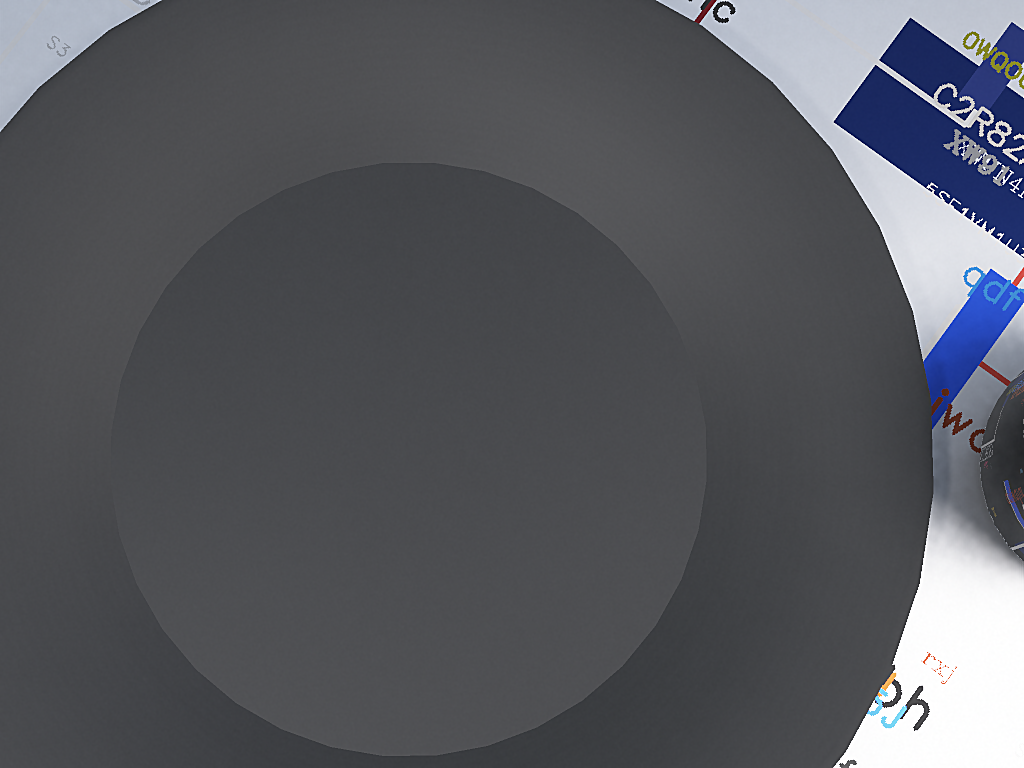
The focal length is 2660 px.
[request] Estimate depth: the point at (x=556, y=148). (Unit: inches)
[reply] 27.4
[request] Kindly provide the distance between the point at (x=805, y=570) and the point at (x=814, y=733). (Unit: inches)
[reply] 1.6
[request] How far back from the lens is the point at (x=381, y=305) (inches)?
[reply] 27.3
